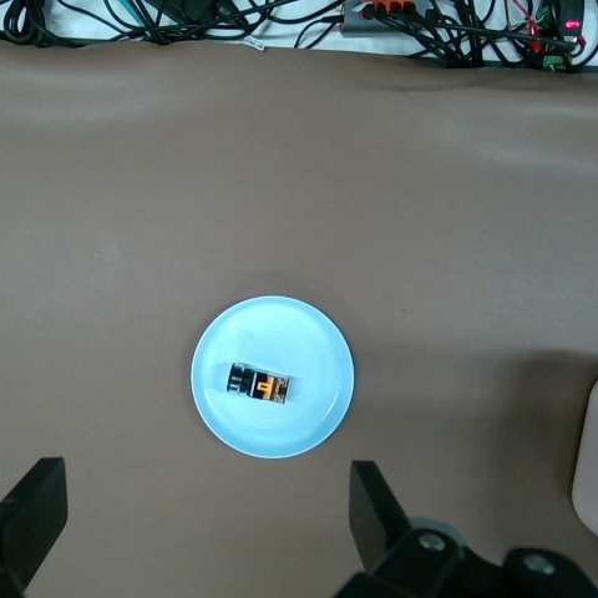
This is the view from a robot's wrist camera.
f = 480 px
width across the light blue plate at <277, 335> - 18.7 cm
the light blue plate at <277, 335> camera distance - 56.9 cm
